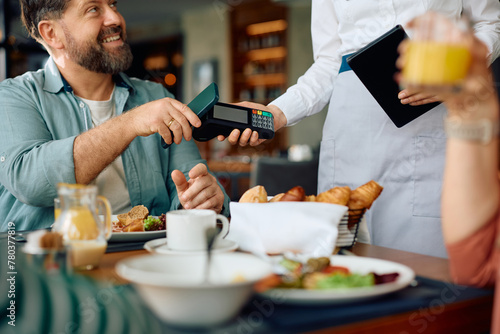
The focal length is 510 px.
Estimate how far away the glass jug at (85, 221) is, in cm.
84.9
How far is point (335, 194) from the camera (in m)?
0.990
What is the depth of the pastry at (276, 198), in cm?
105.4
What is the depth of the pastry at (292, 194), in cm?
99.4
